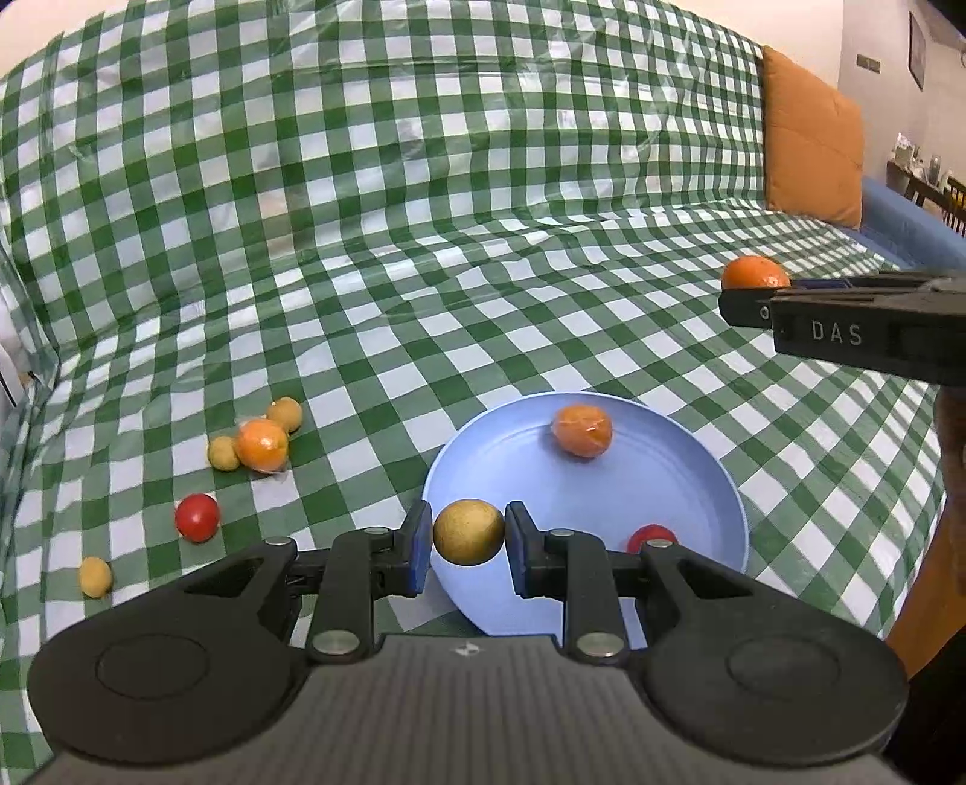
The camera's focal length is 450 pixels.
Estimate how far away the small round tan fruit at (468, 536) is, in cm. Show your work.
True size ≈ 2.2 cm
Opposite edges: (468, 499), (468, 566)
Size in the image = 566 - 499 = 67 px
Depth = focal length * true size / size in the image = 450 * 2.2 / 67 = 14.8 cm
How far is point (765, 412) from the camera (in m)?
0.343
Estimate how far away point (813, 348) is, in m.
0.112
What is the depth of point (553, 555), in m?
0.101
